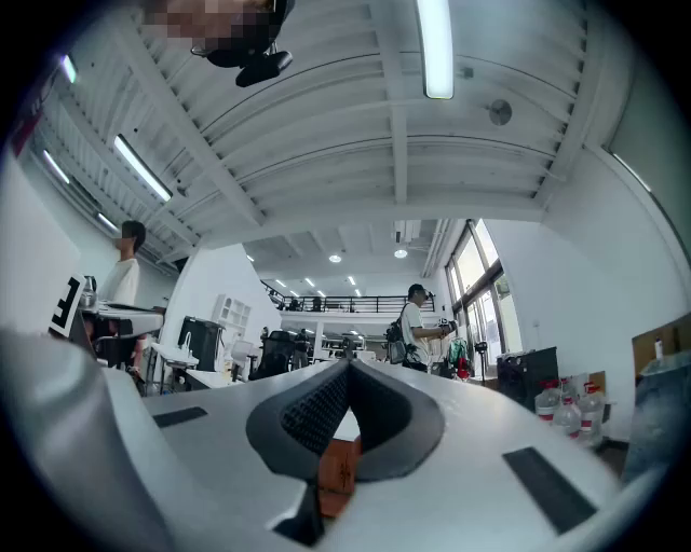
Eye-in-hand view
i need the depth for pixel column 230, row 209
A. 1.31m
B. 2.11m
B

i need the depth for pixel column 218, row 339
A. 2.40m
B. 5.13m
A

i need the depth for pixel column 471, row 223
A. 4.12m
B. 9.25m
C. 2.75m
D. 6.18m
A

i need the depth for pixel column 350, row 129
A. 1.22m
B. 0.82m
C. 1.81m
D. 2.69m
A

i need the depth for pixel column 247, row 235
A. 5.03m
B. 2.32m
B

i need the depth for pixel column 416, row 323
A. 1.55m
B. 2.47m
A

